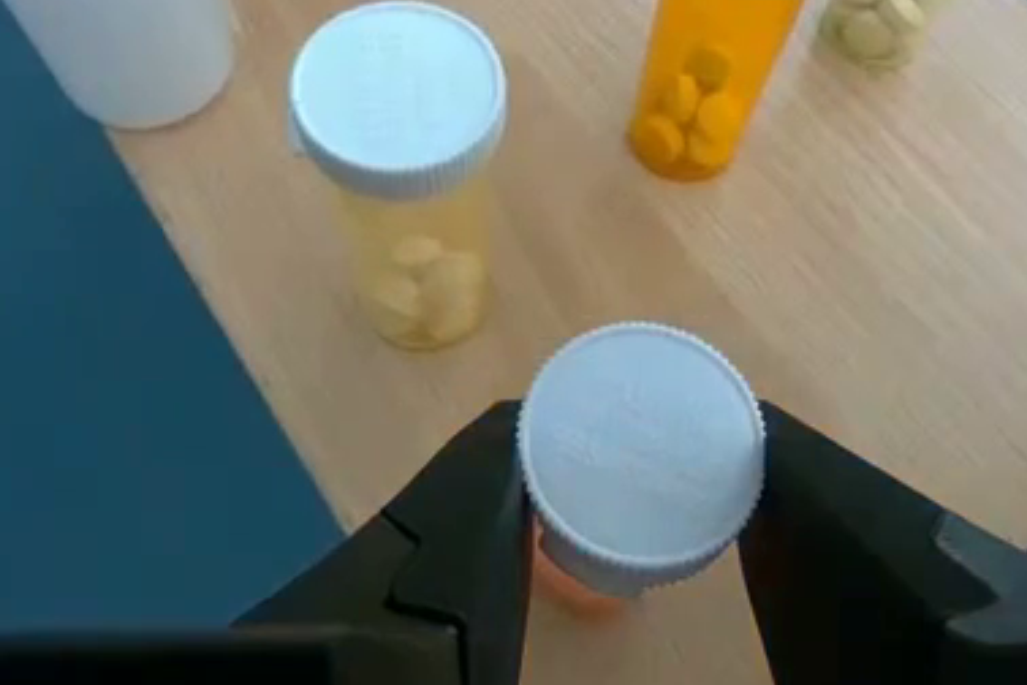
<question>Please report the distance between the lens and the pinkish bottle. Answer in centimeters.</question>
<answer>I'd estimate 8.7 centimeters.</answer>
